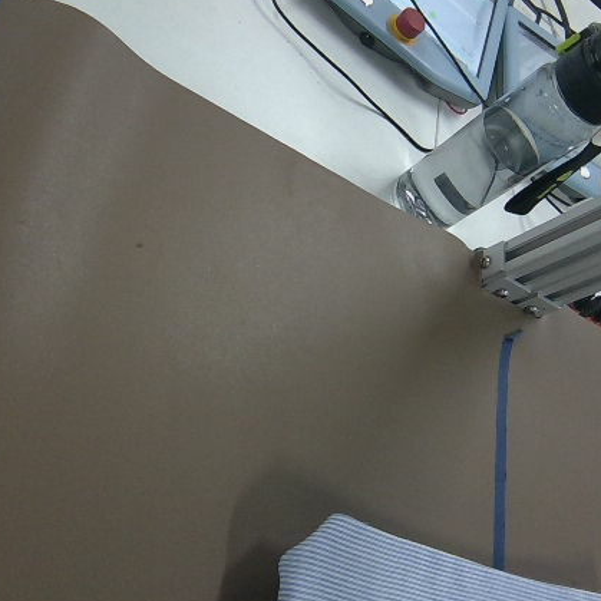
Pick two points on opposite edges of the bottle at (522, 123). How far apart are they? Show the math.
Real size ≈ 6.5 cm
Opposite edges: (503, 97), (551, 161)
Apparent size = sqrt((551 - 503)^2 + (161 - 97)^2) = 80 px
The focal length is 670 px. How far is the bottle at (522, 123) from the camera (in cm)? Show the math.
Depth = focal length * real size / apparent size = 670 * 6.5 / 80 = 54.4 cm
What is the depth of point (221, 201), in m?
0.40
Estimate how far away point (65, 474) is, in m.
0.30
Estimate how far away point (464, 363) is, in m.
0.46
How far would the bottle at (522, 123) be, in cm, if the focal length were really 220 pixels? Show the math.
Depth = focal length * real size / apparent size = 220 * 6.5 / 80 = 17.9 cm
